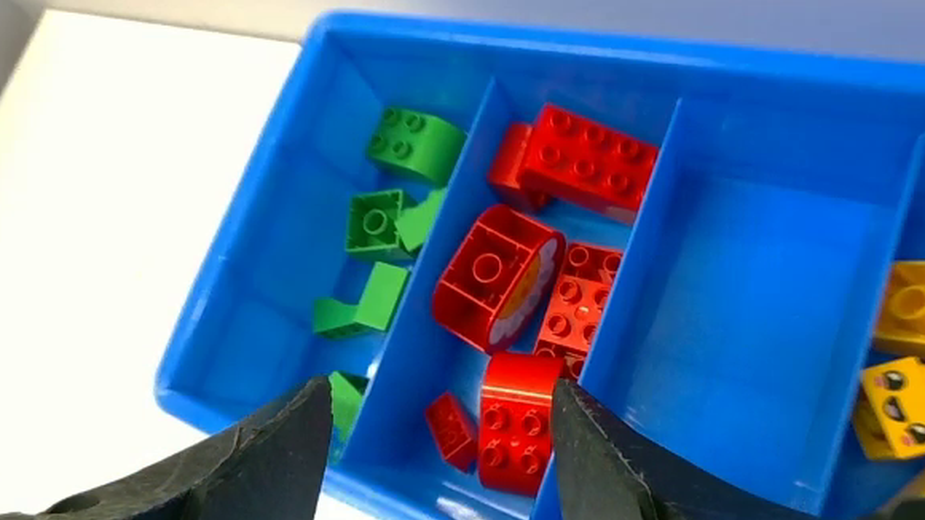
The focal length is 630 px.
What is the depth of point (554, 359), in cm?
26.6
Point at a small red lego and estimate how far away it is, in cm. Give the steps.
Position in the image: (584, 163)
Edge pixels: (574, 203), (600, 125)
Size in the image = sqrt((600 - 574)^2 + (203 - 125)^2) = 82 px
True size ≈ 3.6 cm
Depth = focal length * true size / size in the image = 630 * 3.6 / 82 = 27.7 cm
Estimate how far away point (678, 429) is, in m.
0.268
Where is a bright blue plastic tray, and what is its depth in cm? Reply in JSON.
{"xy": [807, 171], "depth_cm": 25.8}
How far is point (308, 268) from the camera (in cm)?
32.6
